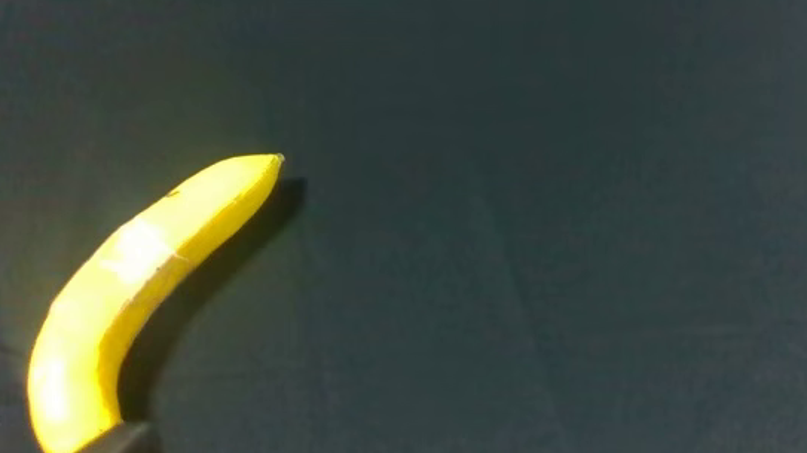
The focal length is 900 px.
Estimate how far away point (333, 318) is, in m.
0.44
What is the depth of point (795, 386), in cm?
41.6
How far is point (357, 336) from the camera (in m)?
0.43
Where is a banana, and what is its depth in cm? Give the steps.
Position in the image: (140, 276)
Opposite edges: (36, 439), (218, 162)
Span in pixels = √((218 - 36)² + (439 - 162)²) = 331 px
Physical span ≈ 15.7 cm
Depth = focal length · physical span / span in pixels = 900 · 15.7 / 331 = 42.7 cm
